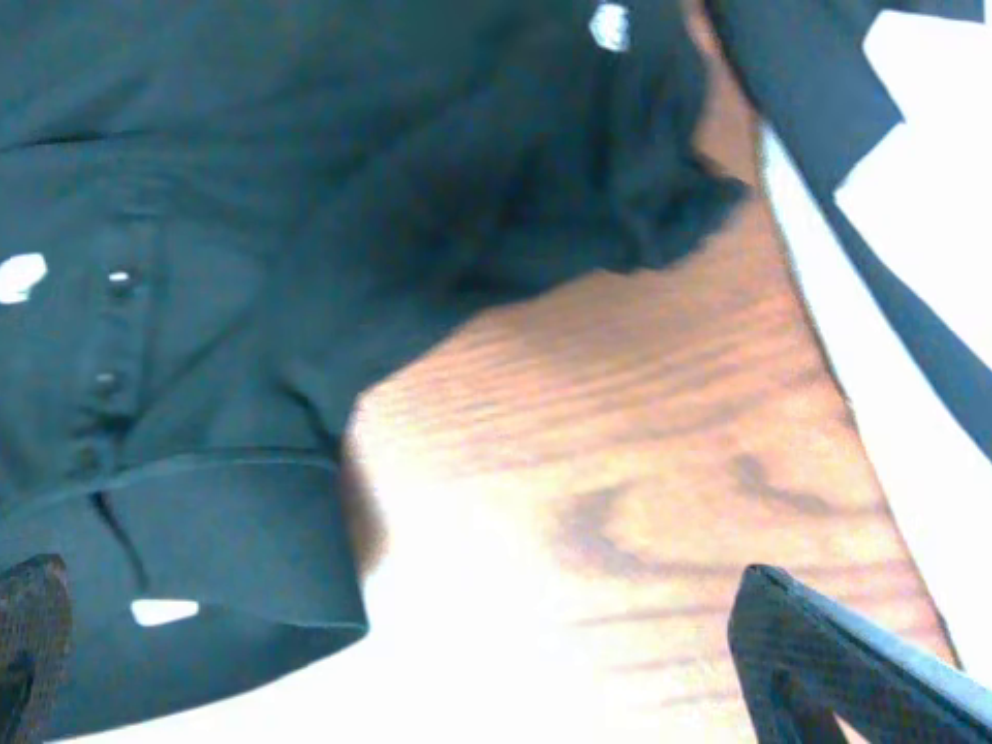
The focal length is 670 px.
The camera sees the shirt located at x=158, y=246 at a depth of 0.30 m.
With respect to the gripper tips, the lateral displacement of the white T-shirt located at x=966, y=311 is 0.21 m right.
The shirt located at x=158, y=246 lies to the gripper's left.
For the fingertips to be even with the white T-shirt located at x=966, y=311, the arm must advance 0.17 m.
